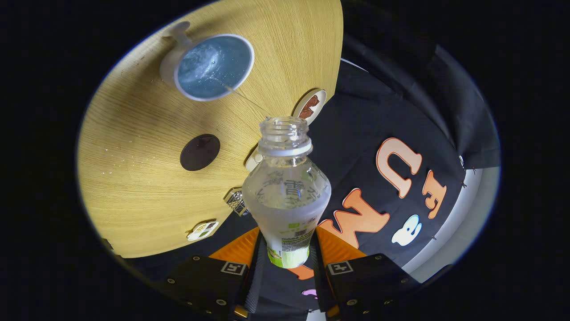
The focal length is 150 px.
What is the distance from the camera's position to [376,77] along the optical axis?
2.231ft

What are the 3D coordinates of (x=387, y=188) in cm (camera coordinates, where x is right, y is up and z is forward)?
(49.8, -12.8, 61.2)

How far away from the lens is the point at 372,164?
64.5 cm

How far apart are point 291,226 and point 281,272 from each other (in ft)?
2.675

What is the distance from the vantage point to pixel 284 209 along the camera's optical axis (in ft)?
0.251

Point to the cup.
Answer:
(209, 67)

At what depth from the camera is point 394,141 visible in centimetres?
65.2

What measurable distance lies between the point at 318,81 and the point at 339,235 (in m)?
0.761

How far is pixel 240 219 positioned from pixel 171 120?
646 millimetres

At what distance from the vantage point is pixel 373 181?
2.061 feet

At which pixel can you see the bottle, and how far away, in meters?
(287,191), 0.079 meters

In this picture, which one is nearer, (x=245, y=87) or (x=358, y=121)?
(x=245, y=87)

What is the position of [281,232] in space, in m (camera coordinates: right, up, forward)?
(-0.005, -0.051, 0.089)

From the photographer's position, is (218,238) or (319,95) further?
(218,238)

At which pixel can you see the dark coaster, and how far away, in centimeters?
[199,152], 29.6 centimeters

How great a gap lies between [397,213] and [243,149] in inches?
31.88

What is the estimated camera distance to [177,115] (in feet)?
0.604

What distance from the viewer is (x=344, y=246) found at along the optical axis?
0.094 meters

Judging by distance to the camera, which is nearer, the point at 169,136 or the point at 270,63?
the point at 169,136

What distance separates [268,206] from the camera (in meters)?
0.078
